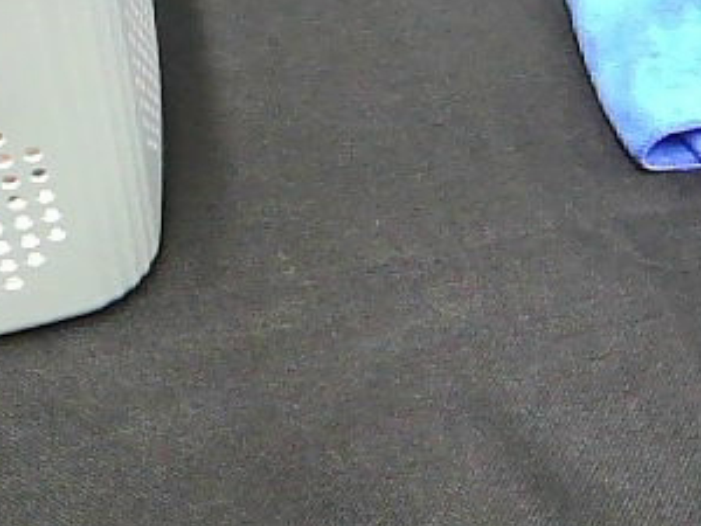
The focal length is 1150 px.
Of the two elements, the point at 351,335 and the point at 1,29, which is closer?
the point at 1,29

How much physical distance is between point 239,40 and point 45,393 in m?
0.23

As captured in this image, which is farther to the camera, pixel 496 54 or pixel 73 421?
pixel 496 54

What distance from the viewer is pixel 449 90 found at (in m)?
0.56

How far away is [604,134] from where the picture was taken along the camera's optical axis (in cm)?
53.8

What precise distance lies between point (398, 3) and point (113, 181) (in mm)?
246

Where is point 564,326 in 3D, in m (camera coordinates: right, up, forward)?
(0.085, -0.025, 0.459)

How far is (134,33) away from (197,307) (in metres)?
0.11

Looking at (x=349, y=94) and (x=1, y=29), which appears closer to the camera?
(x=1, y=29)

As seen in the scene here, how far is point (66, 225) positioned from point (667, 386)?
0.762 ft

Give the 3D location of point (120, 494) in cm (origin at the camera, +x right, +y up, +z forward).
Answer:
(-8.3, -8.4, 41.5)

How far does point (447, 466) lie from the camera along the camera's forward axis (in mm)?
417

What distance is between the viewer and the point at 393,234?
0.50 meters

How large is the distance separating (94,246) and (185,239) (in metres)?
0.07

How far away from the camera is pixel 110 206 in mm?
426

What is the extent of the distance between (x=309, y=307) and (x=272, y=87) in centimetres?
14.3

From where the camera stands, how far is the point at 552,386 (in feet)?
1.44

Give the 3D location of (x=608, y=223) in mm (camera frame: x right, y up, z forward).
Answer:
(111, 17, 497)

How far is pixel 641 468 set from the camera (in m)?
0.41

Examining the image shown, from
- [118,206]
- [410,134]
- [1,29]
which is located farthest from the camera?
[410,134]

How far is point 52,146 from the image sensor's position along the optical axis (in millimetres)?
390

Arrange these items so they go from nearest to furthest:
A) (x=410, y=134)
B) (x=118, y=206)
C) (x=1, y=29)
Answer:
(x=1, y=29), (x=118, y=206), (x=410, y=134)

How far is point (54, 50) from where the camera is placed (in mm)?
362
